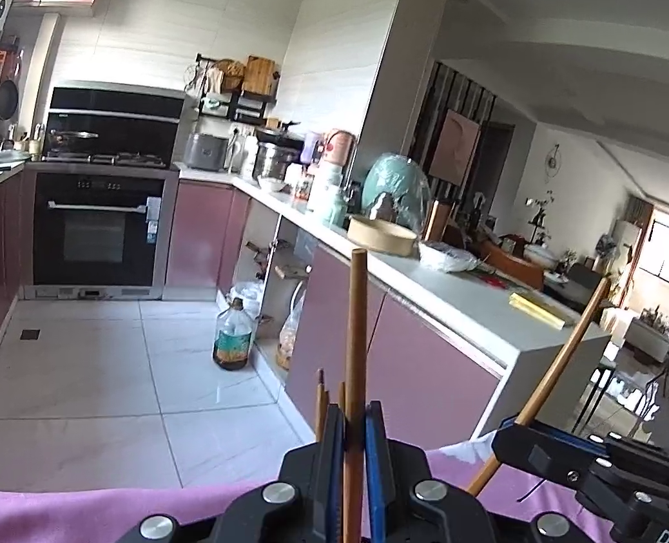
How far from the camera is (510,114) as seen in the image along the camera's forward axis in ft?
12.83

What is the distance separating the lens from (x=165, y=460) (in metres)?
1.16

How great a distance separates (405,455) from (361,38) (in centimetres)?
209.9

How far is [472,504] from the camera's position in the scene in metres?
0.07

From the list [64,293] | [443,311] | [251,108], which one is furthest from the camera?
[251,108]

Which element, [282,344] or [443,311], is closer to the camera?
[443,311]

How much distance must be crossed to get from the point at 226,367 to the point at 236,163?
1.25 metres

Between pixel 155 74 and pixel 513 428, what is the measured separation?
2.77 m

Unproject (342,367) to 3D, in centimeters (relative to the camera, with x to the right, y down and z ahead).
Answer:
(2.4, 29.9, 121.6)

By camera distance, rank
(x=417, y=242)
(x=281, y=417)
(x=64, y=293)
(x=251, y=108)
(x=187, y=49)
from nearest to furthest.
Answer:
(x=417, y=242), (x=281, y=417), (x=64, y=293), (x=187, y=49), (x=251, y=108)

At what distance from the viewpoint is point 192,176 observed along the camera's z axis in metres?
2.07

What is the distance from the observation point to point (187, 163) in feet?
7.08

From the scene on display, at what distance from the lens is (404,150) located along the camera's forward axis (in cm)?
190.7

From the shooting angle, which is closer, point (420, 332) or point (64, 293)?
point (420, 332)

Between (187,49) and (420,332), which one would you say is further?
(187,49)

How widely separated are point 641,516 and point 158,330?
2.14 meters

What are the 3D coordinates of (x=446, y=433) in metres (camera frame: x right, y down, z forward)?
(0.255, 0.367, 0.826)

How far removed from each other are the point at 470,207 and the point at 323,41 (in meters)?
1.54

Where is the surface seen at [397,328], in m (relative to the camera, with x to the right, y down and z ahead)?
(0.160, 0.145, 0.998)

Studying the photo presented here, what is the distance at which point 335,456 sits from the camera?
0.294ft

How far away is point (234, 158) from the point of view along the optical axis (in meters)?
2.33

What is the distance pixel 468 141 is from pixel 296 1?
2.16 metres

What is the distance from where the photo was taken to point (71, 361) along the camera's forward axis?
1476mm
